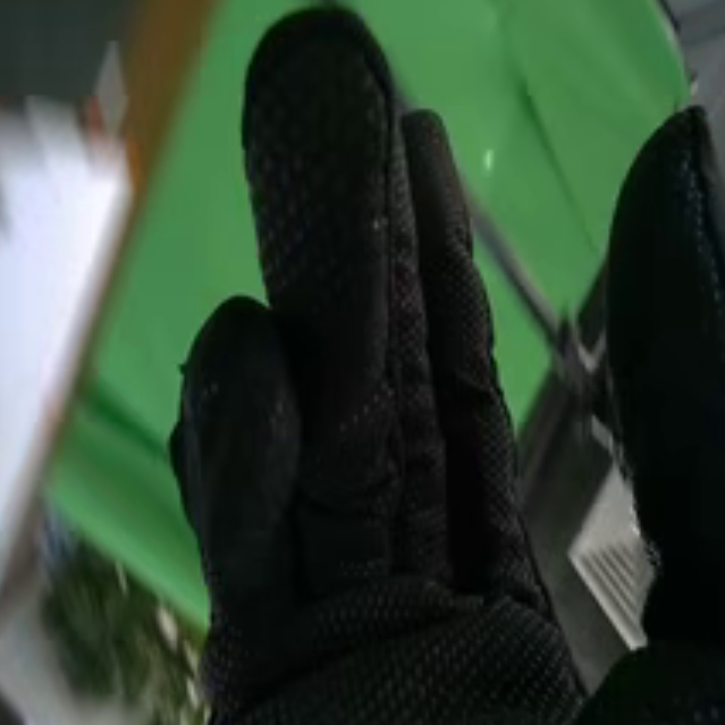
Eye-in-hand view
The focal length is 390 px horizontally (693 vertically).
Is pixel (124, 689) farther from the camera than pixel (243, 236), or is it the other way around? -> Pixel (124, 689)
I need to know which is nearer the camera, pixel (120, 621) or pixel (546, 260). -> Pixel (546, 260)
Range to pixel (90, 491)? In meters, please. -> Approximately 1.25 meters
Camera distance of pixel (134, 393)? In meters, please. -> Approximately 1.27 meters
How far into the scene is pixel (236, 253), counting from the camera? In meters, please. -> Approximately 1.23 meters
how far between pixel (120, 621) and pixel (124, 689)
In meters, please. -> Approximately 0.27 meters
